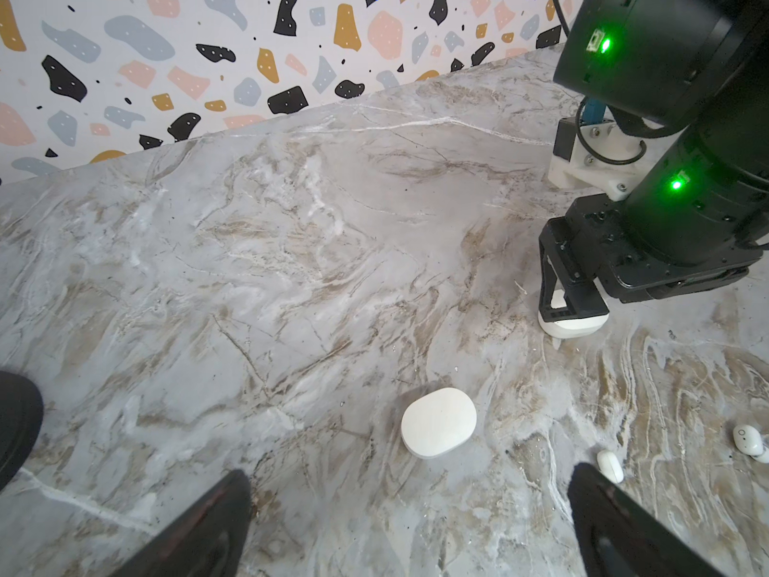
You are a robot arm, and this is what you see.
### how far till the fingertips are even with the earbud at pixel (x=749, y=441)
11.4 centimetres

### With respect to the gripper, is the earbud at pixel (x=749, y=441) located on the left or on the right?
right

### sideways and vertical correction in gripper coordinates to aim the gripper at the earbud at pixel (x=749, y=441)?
26.8 centimetres to the right and 11.3 centimetres down

